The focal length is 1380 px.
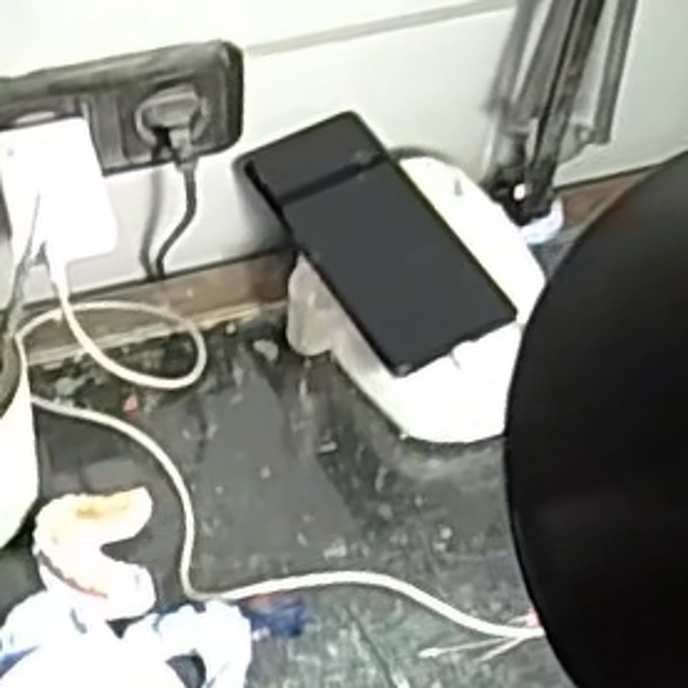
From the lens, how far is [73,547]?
0.668 m

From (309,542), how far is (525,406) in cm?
43.0

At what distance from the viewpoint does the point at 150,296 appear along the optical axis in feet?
2.637

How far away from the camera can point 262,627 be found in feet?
2.216

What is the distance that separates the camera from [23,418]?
26.54 inches

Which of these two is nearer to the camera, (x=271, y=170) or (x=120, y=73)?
(x=120, y=73)

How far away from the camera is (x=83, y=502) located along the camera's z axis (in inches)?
26.80

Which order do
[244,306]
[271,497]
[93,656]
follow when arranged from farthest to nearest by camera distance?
[244,306]
[271,497]
[93,656]

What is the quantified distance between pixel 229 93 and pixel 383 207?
0.334ft

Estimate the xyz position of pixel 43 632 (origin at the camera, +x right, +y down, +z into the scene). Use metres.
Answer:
(-0.142, 0.136, 0.645)

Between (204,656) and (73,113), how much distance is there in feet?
0.931

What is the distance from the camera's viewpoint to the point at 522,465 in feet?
0.948

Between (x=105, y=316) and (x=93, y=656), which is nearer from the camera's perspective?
(x=93, y=656)

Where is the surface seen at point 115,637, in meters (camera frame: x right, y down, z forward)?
(-0.108, 0.139, 0.648)

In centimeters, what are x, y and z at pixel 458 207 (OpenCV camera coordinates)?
(6.1, -7.3, 75.2)

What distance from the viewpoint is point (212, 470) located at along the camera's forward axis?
740mm

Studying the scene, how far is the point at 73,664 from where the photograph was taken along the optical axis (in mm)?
640

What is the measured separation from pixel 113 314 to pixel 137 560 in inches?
6.15

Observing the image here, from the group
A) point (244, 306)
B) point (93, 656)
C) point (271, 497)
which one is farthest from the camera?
point (244, 306)

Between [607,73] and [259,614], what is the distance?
32.4cm

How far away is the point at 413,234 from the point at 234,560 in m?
0.192

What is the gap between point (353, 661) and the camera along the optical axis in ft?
2.214

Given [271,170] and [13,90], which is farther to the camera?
[271,170]
